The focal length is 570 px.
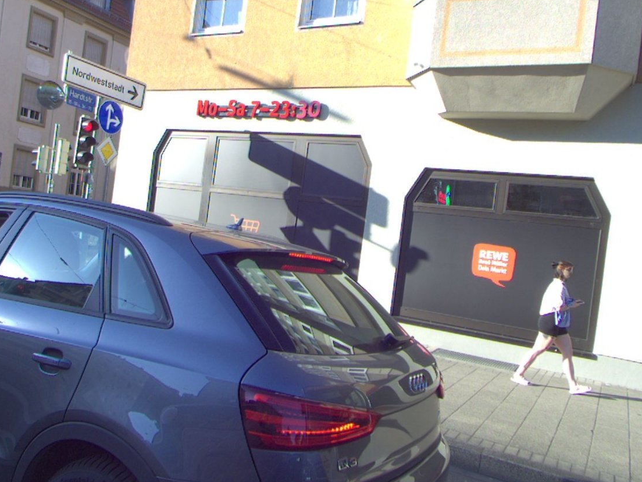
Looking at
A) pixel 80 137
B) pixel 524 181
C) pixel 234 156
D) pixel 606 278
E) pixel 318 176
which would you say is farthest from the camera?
pixel 80 137

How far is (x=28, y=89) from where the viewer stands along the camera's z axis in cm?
2782

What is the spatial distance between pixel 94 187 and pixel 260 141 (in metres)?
23.9

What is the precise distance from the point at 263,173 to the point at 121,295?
7.24 m

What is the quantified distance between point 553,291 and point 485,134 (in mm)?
2901

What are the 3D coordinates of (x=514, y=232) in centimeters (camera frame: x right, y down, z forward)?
(292, -12, 896)

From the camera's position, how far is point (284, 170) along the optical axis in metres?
10.7

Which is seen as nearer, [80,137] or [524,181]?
[524,181]

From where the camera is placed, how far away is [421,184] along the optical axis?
9.58 meters

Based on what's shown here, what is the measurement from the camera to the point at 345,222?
1013 cm

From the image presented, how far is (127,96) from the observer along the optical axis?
34.8 ft

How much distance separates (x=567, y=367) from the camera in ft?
24.1

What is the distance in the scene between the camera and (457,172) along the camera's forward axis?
9.33 m

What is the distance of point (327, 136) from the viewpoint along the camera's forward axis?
10.4 metres

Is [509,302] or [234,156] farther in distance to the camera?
[234,156]

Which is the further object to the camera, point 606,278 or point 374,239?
point 374,239

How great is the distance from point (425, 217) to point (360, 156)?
1558 millimetres

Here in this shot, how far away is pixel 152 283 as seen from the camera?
3230mm

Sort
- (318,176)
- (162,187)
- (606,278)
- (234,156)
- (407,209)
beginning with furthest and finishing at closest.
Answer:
(162,187), (234,156), (318,176), (407,209), (606,278)

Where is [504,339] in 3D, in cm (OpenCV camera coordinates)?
(274, 142, 884)

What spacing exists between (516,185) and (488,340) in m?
2.31

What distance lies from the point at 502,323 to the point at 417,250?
5.58 feet

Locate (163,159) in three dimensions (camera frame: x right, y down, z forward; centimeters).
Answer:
(-338, -166, 1201)
